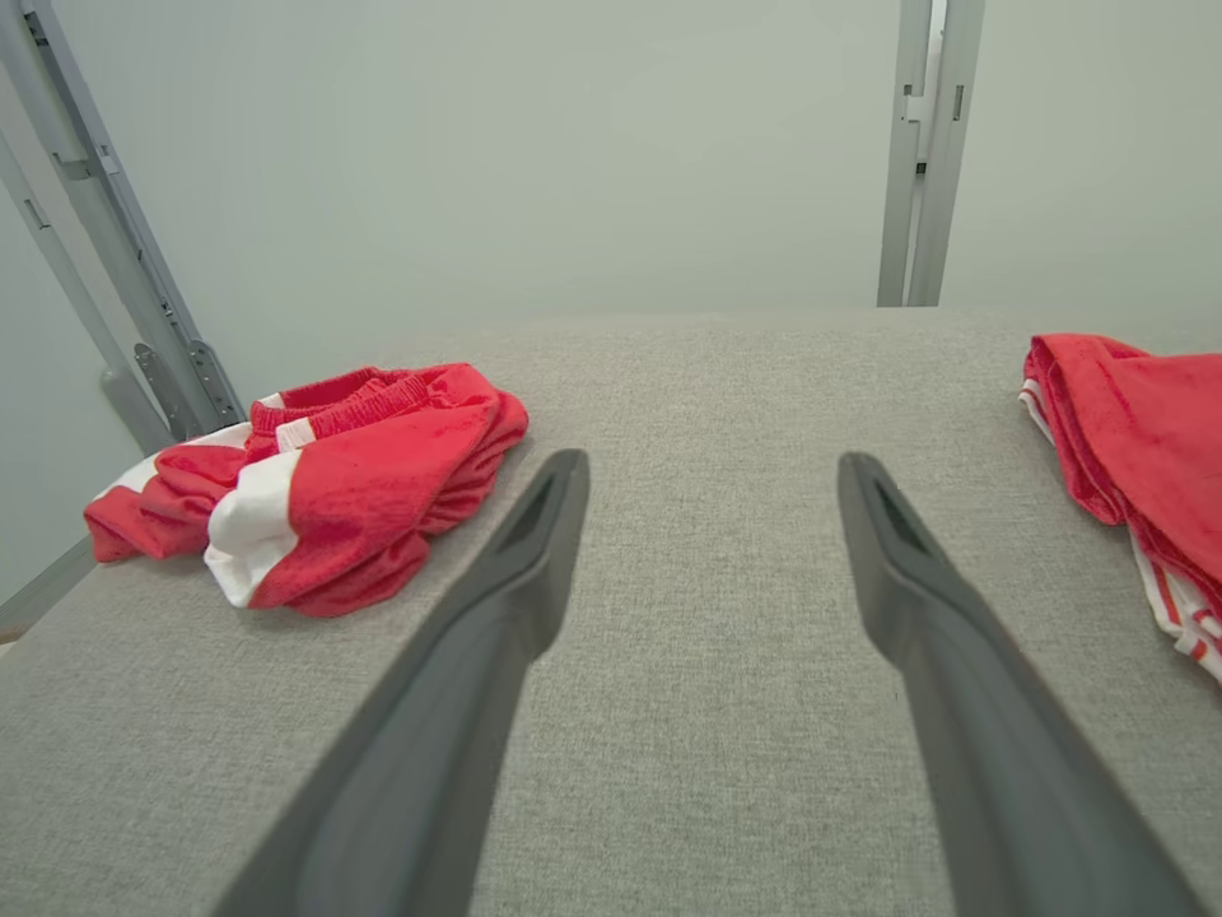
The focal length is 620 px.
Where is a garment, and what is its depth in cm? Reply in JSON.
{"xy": [312, 494], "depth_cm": 23.3}
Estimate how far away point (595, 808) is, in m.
0.19
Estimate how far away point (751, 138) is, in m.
0.72
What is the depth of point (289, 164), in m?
0.77
